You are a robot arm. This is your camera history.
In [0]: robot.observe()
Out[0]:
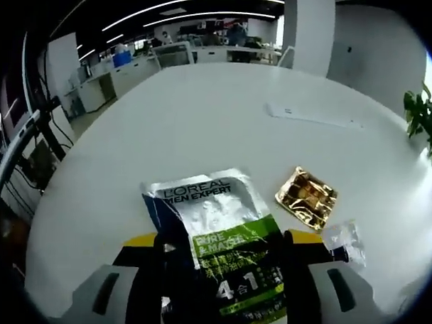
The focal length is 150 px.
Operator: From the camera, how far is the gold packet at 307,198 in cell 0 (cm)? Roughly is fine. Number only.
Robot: 14
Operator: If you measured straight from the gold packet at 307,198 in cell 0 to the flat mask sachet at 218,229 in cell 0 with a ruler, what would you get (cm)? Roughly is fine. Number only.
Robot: 10
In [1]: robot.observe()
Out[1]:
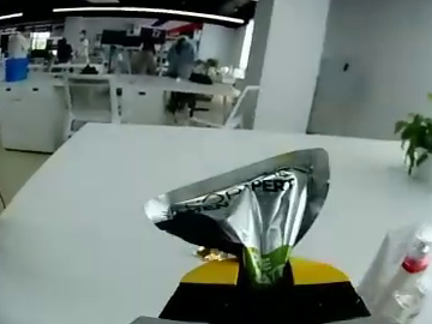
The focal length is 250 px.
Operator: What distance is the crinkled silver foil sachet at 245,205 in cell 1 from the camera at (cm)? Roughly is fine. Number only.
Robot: 12
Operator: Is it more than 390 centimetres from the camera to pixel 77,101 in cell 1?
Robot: no
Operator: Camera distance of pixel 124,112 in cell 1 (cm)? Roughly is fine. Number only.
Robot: 225
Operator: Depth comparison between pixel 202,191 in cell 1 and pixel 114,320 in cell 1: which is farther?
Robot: pixel 114,320 in cell 1
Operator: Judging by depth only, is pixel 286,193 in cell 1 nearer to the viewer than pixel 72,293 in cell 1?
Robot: yes
